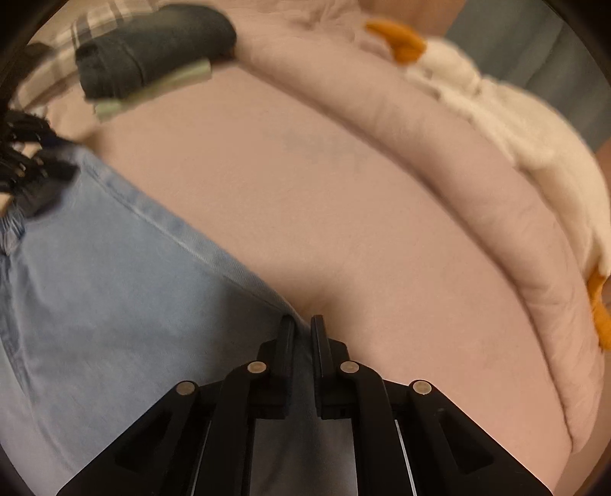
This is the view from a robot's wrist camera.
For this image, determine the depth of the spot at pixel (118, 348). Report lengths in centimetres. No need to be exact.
9 centimetres.

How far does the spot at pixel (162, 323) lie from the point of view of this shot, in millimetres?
104 millimetres.

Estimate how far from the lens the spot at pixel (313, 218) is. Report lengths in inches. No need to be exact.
7 inches.

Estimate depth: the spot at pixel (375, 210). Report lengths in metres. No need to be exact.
0.19 metres.

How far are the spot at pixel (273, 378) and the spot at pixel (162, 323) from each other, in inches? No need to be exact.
3 inches.

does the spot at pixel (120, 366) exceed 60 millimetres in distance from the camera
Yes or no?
Yes.

